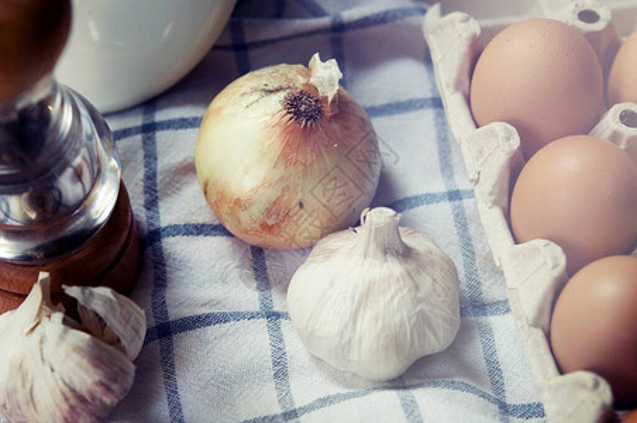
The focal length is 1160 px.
Input: What's the depth to the spot at 261,3?
Output: That's 0.510 m.
Input: Say the depth of the spot at 138,43.
Output: It's roughly 0.420 m from the lens.
Input: Find the distance between the spot at 338,45 and the camera.
Output: About 0.488 m from the camera.
Input: Find the distance between the brown egg seen at 539,82 and the camera.
Output: About 0.393 m.
Input: Report the point-to-point distance between the yellow onion seen at 286,155 and the brown egg seen at 539,82.
Output: Straight line: 0.089 m.
Input: Give me the direct distance from the spot at 138,43 to the spot at 261,3.
Output: Around 0.103 m, point to point.
Input: What's the depth to the yellow onion?
Output: Depth: 0.396 m.
Input: Are the camera and the spot at 446,215 less than 0.2 m apart? Return a boolean.
Output: False
